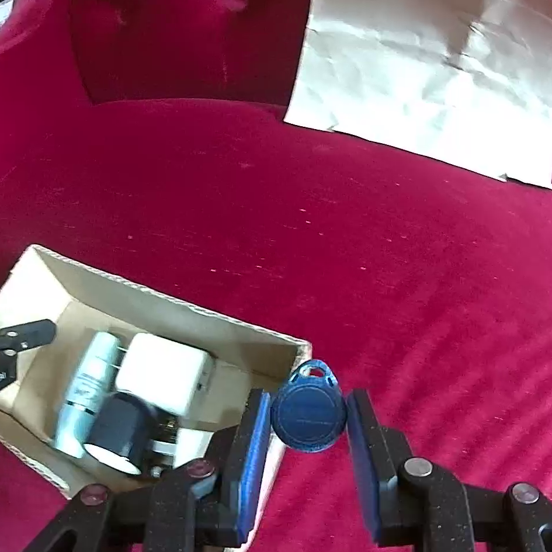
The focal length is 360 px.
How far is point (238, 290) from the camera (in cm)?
25.1
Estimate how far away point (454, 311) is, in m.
0.246
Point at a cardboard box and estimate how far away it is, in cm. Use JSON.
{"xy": [47, 285], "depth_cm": 21.6}
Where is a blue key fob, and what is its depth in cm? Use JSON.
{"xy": [307, 414], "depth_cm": 11.0}
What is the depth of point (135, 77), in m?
0.395
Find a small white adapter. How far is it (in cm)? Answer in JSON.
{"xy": [164, 372], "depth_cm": 19.4}
